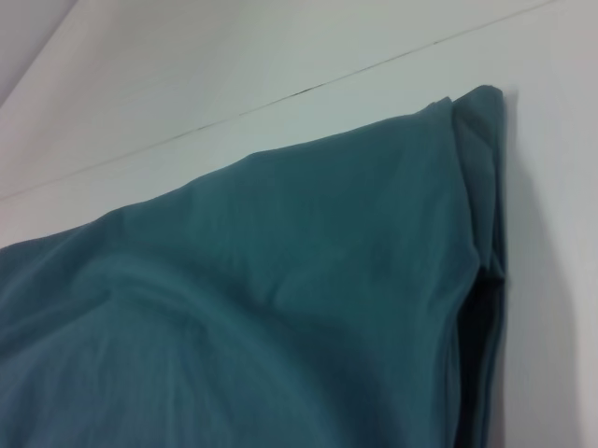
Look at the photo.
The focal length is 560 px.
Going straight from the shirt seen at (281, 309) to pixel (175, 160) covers 24.5 cm.
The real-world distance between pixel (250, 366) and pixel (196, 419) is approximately 4.2 cm.
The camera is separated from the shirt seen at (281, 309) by 32.4 cm.
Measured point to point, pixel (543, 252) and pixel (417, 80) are 17.3 cm apart.
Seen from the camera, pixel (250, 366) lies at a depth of 31.3 cm.
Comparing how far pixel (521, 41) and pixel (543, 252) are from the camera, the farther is pixel (521, 41).
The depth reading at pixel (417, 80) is 39.2 cm.
